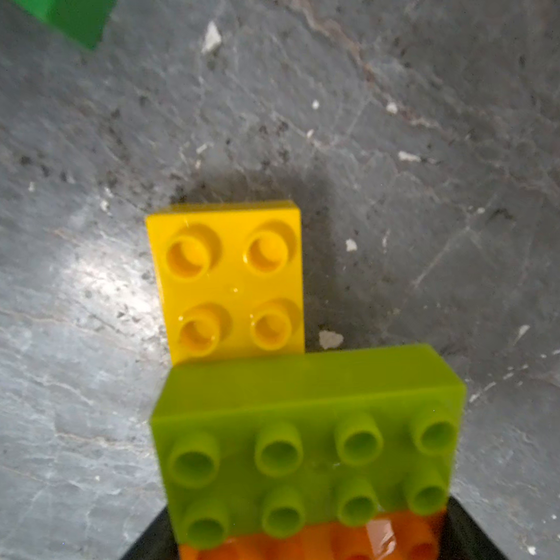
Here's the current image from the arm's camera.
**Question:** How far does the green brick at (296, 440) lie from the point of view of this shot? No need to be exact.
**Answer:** ~67 mm.

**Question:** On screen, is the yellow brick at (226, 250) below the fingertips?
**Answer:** No.

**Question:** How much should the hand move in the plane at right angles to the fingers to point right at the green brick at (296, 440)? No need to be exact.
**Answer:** 5 mm to the left, 37 mm up.

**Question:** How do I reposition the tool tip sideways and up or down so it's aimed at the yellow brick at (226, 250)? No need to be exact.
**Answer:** 19 mm to the left, 67 mm up.

